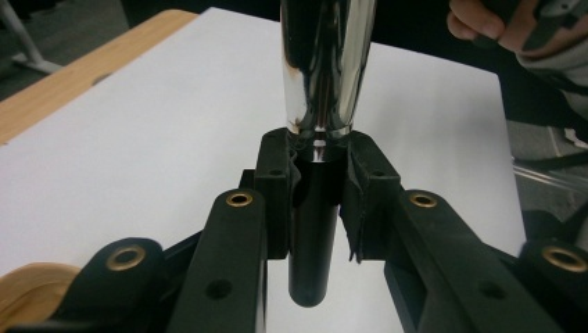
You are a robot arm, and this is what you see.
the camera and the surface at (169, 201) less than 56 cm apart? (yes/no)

yes

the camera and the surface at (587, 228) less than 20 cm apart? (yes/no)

no

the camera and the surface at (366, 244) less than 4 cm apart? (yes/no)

no

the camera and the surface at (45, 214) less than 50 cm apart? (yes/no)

yes

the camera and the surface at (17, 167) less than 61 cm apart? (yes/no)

yes

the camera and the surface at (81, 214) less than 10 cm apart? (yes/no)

no

